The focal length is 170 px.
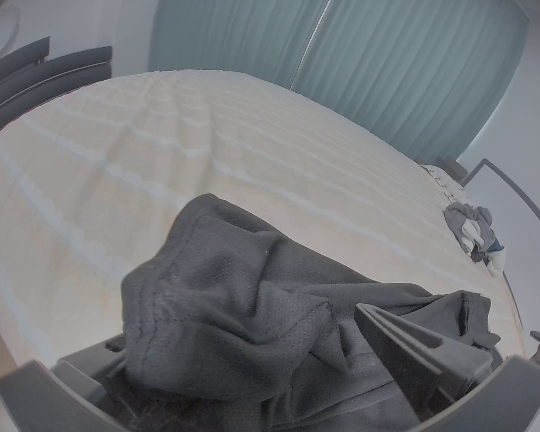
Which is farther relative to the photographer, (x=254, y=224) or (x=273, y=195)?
(x=273, y=195)

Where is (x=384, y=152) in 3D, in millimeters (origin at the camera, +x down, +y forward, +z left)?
(-306, 702, -537)

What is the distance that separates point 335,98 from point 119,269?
5.455ft

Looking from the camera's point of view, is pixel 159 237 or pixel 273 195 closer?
pixel 159 237

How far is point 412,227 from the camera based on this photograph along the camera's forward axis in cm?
27.9

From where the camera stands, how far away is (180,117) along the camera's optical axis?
0.247 meters

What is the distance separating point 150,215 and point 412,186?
714 millimetres

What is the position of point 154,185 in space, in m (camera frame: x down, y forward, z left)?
(-0.029, 0.145, 0.109)

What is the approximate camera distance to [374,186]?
334 mm

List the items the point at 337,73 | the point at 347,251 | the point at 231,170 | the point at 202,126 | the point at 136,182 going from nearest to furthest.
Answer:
1. the point at 136,182
2. the point at 347,251
3. the point at 231,170
4. the point at 202,126
5. the point at 337,73

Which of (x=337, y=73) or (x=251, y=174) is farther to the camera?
(x=337, y=73)

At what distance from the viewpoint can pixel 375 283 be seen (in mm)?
142

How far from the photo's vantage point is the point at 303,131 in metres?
0.405

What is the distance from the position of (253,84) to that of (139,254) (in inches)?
35.73

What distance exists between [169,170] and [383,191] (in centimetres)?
39.4

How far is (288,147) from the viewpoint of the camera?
0.302 meters

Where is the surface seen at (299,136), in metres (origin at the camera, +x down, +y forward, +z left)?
(-0.179, 0.368, -0.066)

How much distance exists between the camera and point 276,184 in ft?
0.692

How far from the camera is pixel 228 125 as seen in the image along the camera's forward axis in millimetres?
282

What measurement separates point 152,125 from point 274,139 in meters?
0.203

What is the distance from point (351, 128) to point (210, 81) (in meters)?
0.660

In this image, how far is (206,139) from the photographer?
0.731ft

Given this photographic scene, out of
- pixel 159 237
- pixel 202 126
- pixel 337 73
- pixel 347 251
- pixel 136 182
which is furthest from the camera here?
pixel 337 73
